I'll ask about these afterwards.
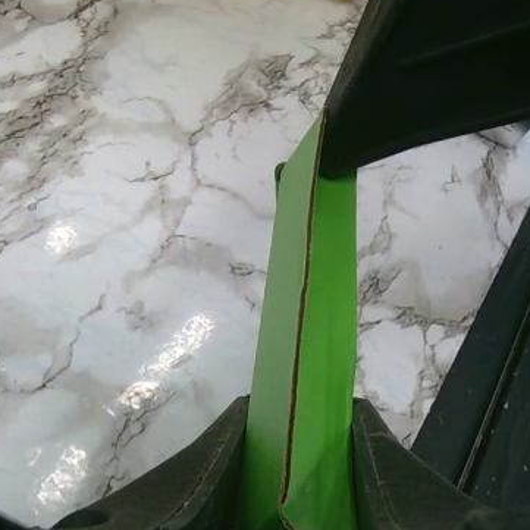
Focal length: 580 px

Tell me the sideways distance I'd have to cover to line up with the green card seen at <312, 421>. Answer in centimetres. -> Right 0.3 cm
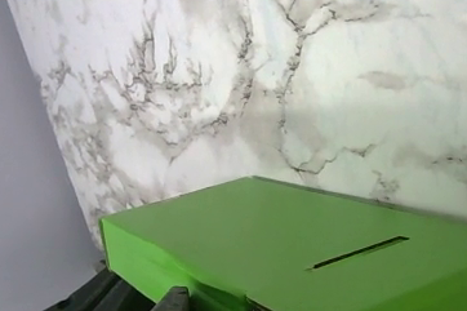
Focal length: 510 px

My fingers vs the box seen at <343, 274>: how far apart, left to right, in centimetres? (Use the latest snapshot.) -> Right 3.3 cm
